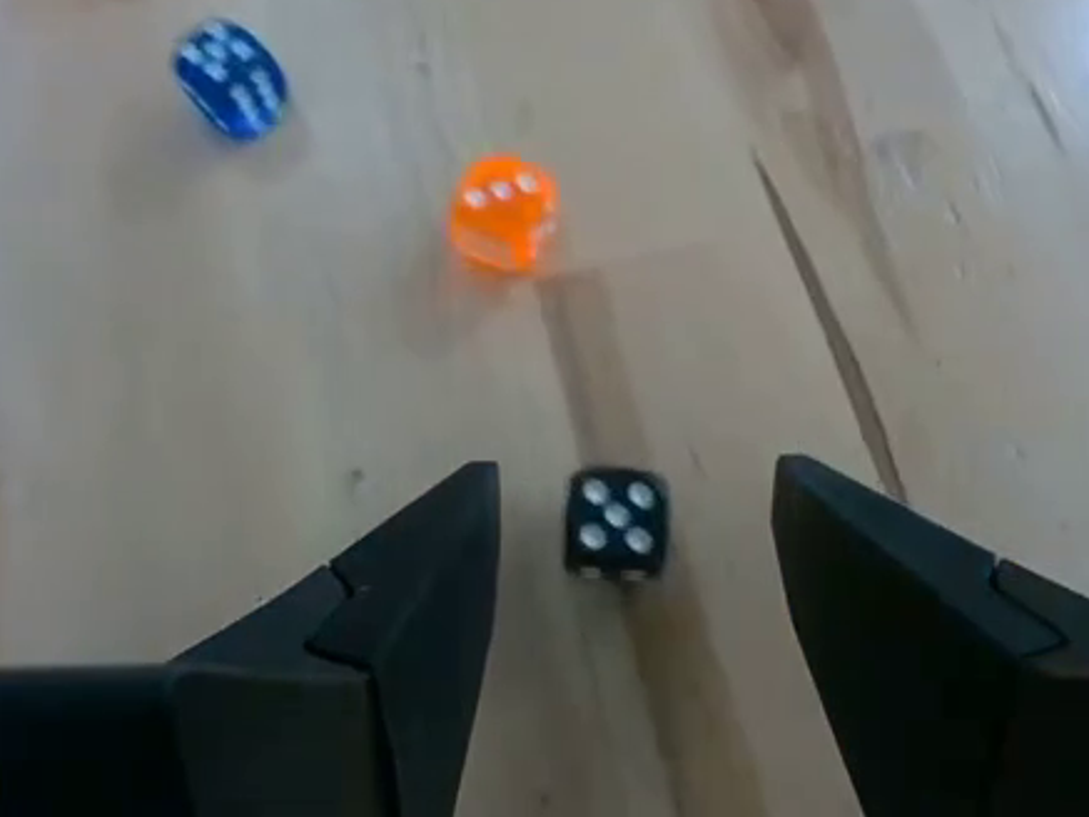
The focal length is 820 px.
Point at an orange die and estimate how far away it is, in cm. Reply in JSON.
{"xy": [502, 212], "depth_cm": 12.7}
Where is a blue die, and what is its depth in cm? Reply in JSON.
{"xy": [230, 75], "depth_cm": 13.7}
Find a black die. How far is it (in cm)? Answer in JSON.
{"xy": [614, 524], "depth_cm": 10.7}
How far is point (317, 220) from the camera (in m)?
0.140
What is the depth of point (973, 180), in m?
0.144
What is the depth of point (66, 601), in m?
0.116
